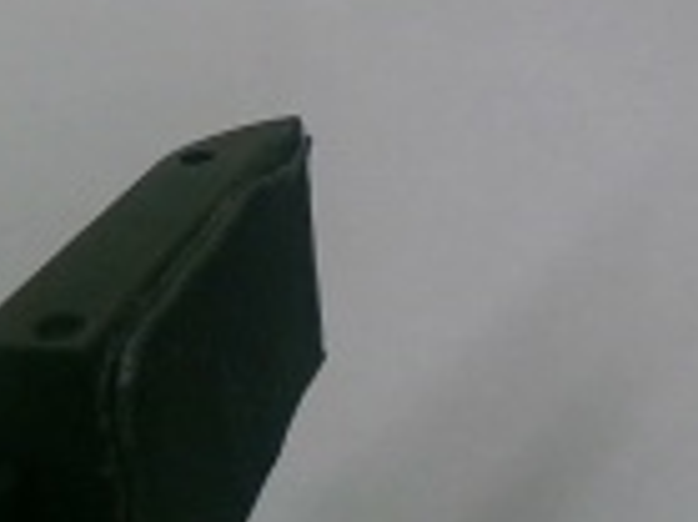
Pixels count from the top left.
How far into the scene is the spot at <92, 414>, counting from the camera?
About 73 millimetres from the camera.
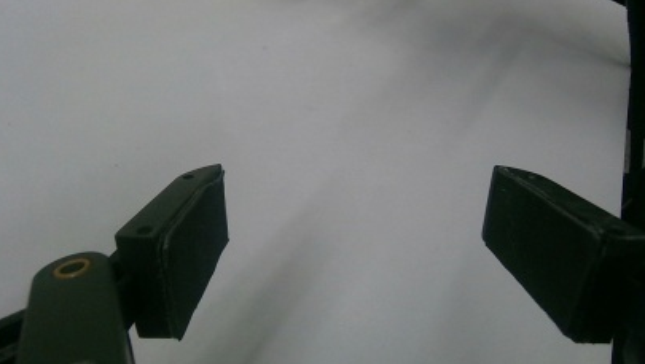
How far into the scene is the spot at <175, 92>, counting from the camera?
About 207 millimetres from the camera.
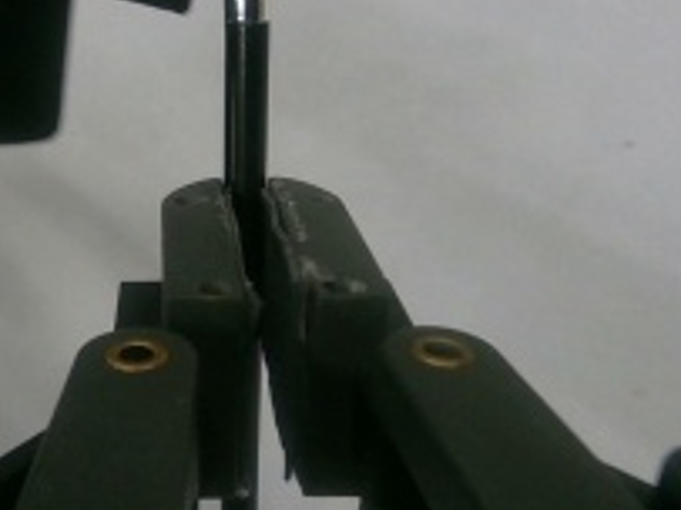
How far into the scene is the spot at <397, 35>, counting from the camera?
About 233 millimetres from the camera.
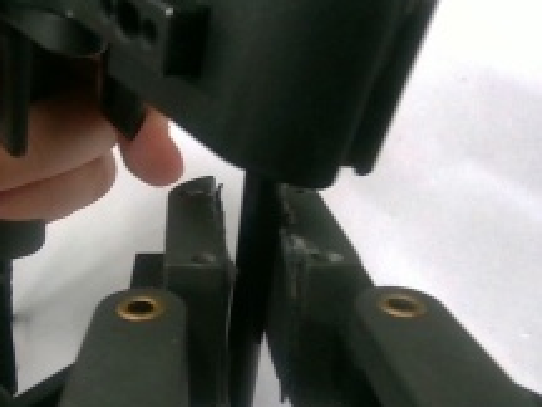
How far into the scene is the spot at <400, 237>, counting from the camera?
About 204 millimetres from the camera.
